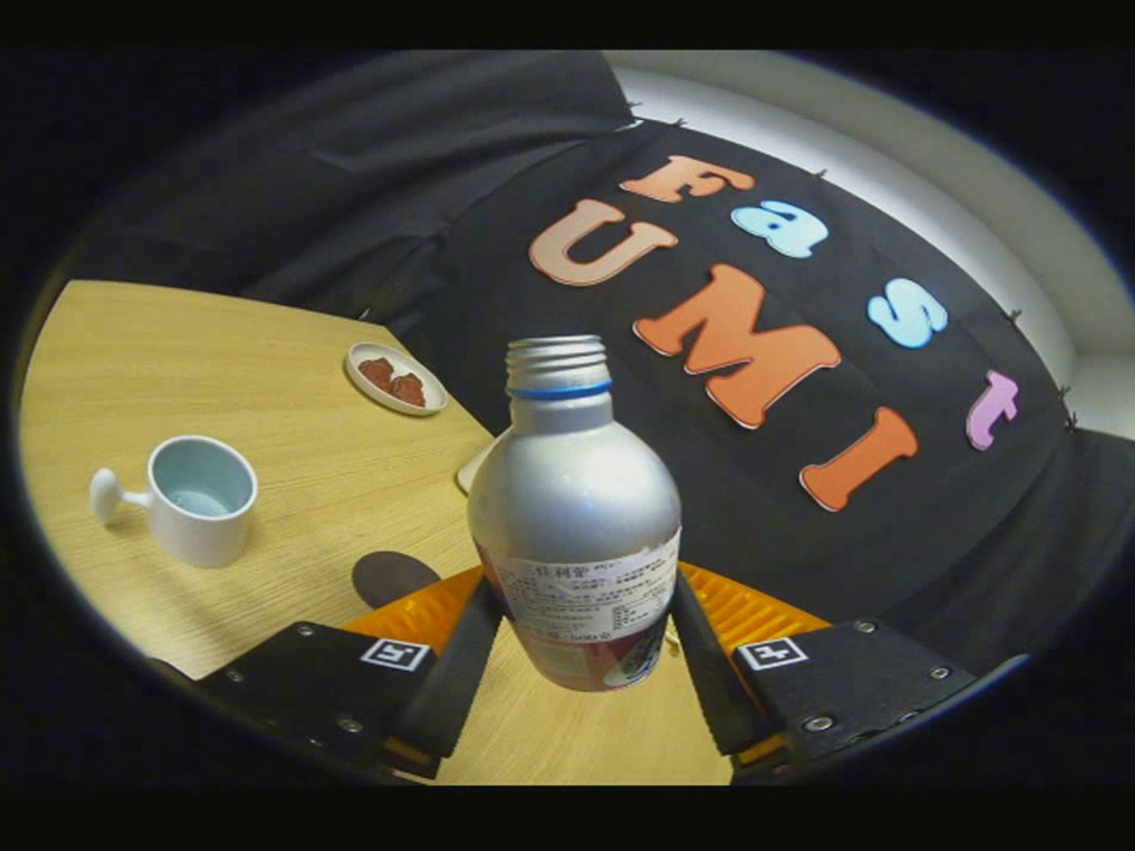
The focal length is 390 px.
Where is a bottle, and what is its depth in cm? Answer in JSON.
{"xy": [572, 492], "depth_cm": 9.8}
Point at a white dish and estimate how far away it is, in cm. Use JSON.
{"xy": [369, 350], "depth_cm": 61.5}
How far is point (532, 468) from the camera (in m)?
0.102
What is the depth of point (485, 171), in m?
0.763
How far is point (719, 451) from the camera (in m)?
0.785
